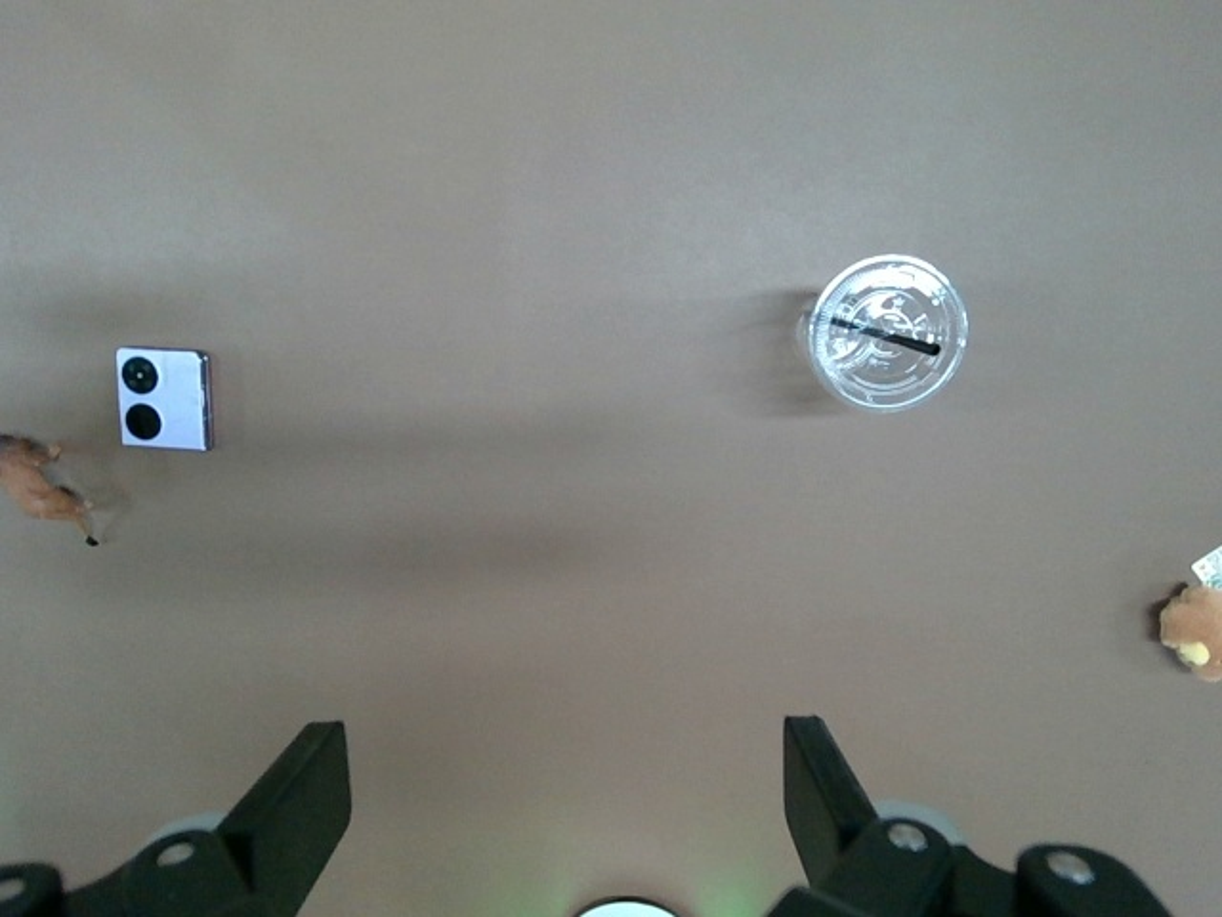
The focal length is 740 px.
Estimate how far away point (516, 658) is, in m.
0.668
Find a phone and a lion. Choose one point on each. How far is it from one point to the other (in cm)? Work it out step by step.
Phone: at (163, 398), depth ≈ 62.1 cm
Lion: at (39, 478), depth ≈ 63.9 cm
Gap in the image plane ≈ 13.9 cm
Depth gap = 63.9 - 62.1 = 1.8 cm
Straight-line distance = sqrt(gap in the image plane^2 + depth gap^2) = sqrt(13.9^2 + 1.8^2) = 14.0 cm
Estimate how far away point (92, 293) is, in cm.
62.4
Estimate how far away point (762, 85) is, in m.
0.567
